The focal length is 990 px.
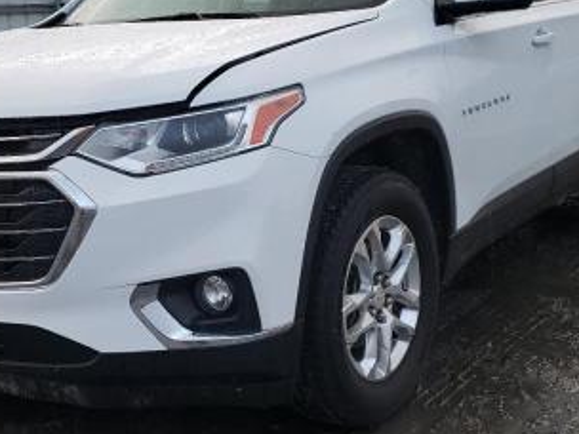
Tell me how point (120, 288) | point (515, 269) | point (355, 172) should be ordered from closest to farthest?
point (120, 288), point (355, 172), point (515, 269)

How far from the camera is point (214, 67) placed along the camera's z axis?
2846 millimetres

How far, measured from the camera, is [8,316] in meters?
2.79

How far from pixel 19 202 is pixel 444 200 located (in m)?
1.72

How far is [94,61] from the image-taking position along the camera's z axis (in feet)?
9.85

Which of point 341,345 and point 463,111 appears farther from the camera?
point 463,111

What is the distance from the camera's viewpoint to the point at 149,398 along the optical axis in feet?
9.36

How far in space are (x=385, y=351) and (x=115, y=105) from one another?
132 centimetres

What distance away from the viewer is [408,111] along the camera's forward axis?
11.3 feet

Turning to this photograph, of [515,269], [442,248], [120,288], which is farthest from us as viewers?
[515,269]

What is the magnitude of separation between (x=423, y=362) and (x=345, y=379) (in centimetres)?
64

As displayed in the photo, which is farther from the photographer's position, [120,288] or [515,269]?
[515,269]

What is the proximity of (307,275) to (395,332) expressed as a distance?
0.64 metres

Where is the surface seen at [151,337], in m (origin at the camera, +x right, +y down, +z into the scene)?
(-0.39, 0.34, 2.75)

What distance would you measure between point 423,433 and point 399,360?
26 cm

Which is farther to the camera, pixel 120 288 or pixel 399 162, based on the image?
pixel 399 162

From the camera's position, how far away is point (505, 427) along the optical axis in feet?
11.4

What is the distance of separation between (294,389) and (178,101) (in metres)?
0.95

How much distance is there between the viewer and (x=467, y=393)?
377 centimetres

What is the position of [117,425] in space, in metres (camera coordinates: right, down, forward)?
(-0.61, 0.74, 3.49)

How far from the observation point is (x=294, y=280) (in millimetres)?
2910

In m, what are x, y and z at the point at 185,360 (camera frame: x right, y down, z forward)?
(-0.29, 0.41, 2.78)

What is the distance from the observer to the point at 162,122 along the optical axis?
2760 mm
